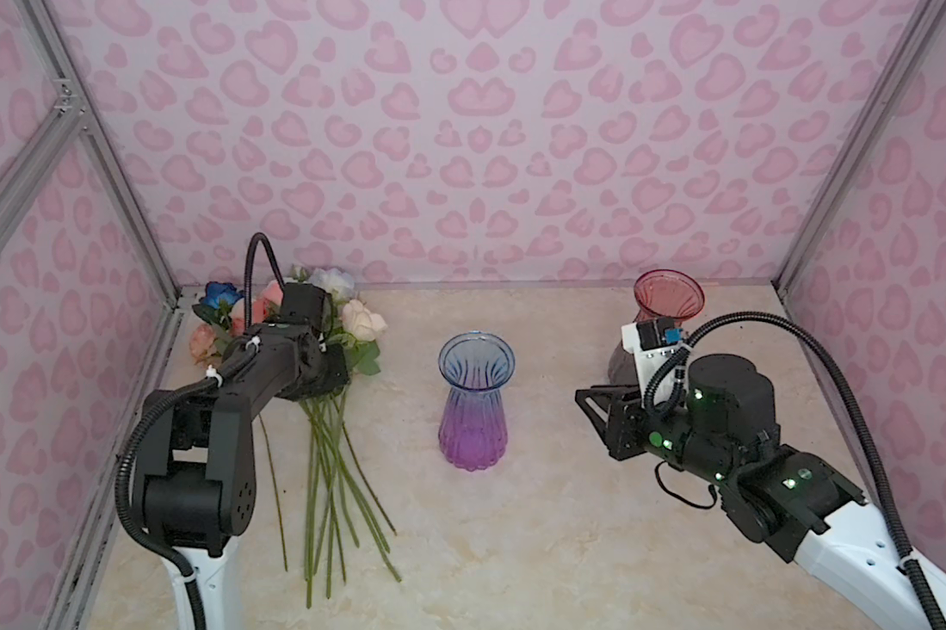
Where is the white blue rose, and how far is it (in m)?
(346, 279), 1.144 m
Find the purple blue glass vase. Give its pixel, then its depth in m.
(476, 367), 0.895 m
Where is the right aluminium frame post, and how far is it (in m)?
(906, 82), 0.924 m
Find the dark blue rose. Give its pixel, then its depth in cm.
(218, 295), 108.9 cm
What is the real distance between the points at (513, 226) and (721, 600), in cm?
68.0
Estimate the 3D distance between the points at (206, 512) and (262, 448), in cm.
45.6
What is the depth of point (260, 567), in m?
0.894
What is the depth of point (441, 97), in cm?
98.2
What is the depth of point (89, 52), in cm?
92.3
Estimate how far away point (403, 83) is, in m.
0.967
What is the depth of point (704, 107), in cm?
99.7
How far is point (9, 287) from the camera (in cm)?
84.7
